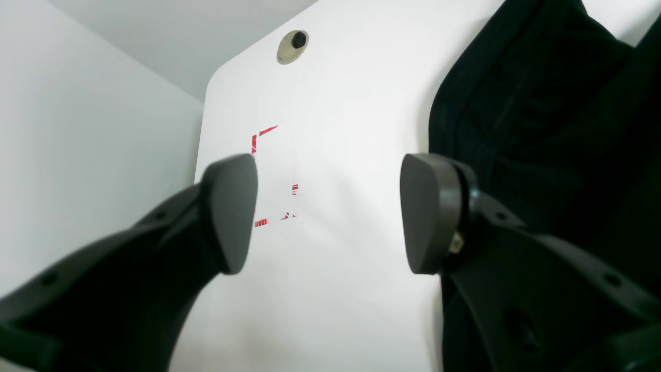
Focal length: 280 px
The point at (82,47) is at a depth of 57.3 centimetres.
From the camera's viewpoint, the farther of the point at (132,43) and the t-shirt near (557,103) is the point at (132,43).
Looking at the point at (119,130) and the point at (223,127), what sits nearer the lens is the point at (223,127).
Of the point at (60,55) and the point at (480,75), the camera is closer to the point at (480,75).
